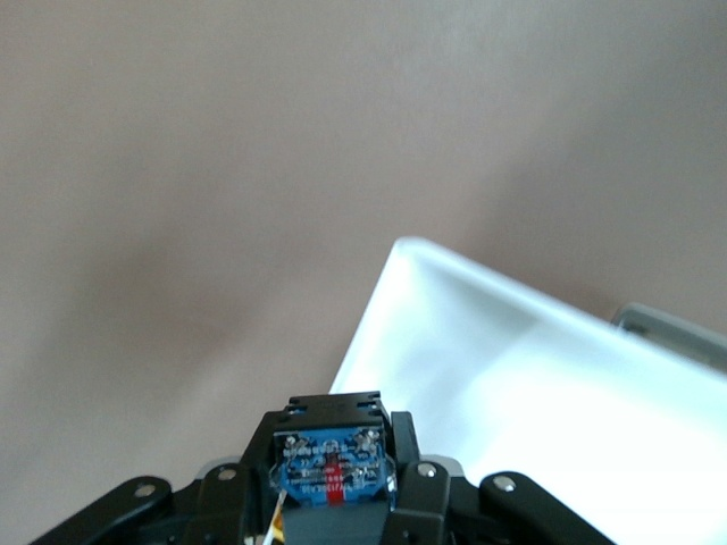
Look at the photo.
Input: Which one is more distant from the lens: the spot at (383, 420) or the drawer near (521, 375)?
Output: the drawer near (521, 375)
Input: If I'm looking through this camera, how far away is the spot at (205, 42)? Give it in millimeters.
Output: 321mm
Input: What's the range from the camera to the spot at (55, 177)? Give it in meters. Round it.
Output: 0.35m
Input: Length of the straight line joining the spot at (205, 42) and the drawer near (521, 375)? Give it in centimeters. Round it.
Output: 34cm
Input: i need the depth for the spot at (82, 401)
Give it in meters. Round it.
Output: 0.37m
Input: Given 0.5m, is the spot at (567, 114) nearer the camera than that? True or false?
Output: true
